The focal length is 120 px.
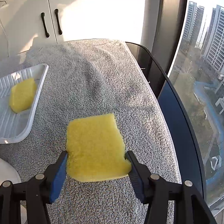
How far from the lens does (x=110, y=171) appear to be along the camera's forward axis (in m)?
0.09

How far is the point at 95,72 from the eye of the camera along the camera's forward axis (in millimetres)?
252

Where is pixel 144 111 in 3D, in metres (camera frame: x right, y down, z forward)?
(0.055, -0.002, 0.199)

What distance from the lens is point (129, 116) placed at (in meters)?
0.19

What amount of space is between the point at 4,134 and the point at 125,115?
220 mm

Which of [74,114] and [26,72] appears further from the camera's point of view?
[26,72]

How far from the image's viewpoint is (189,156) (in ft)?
0.53

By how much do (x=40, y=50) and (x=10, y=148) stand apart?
0.38 metres

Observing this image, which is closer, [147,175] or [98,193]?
[147,175]

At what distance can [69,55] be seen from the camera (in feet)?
1.03

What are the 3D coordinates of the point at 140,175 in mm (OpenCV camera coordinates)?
(21, 45, 76)

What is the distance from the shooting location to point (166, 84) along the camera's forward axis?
26.7 centimetres

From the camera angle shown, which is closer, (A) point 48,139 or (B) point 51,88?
(A) point 48,139

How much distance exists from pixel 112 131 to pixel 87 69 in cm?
19.8

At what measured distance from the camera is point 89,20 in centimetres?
40.5

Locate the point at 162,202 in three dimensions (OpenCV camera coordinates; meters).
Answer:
(0.030, 0.049, 0.049)

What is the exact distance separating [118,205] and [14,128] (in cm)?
20.4

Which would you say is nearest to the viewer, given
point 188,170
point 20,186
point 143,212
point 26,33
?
point 20,186

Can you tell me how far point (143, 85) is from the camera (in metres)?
0.24

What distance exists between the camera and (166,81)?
0.28 metres

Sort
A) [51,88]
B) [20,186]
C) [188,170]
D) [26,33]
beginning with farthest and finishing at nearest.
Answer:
[26,33]
[51,88]
[188,170]
[20,186]

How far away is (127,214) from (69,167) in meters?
0.09

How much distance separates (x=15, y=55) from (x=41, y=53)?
184 mm
